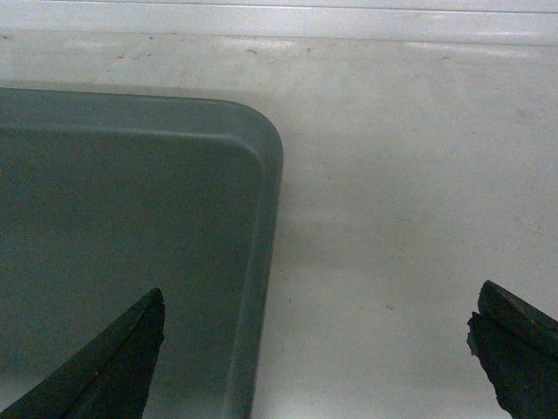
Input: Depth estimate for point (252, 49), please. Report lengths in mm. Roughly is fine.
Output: approximately 231mm
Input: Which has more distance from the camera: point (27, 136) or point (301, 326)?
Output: point (27, 136)
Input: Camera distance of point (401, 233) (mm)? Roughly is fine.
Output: approximately 152mm
